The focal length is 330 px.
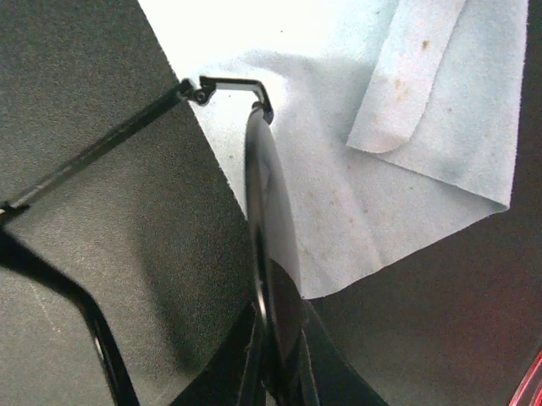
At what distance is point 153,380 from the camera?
98 mm

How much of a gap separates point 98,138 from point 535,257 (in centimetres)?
13.1

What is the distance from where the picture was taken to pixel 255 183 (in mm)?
77

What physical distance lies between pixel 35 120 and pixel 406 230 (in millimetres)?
104

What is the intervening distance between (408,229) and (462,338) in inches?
1.65

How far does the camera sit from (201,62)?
0.270 ft

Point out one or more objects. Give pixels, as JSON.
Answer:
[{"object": "black sunglasses", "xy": [272, 211]}]

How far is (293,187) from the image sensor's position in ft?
0.296

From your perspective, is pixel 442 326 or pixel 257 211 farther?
pixel 442 326

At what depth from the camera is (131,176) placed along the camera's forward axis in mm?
87

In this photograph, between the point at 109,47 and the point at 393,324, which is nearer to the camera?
the point at 109,47

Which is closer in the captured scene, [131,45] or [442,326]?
[131,45]

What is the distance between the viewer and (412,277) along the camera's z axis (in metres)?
0.098

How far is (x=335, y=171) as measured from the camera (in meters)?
0.091

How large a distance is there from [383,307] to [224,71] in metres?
0.081

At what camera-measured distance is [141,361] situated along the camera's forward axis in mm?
97

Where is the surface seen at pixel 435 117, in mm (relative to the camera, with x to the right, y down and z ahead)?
(44, -23, 87)

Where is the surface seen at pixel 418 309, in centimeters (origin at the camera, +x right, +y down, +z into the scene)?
(4.6, 3.2, 10.1)
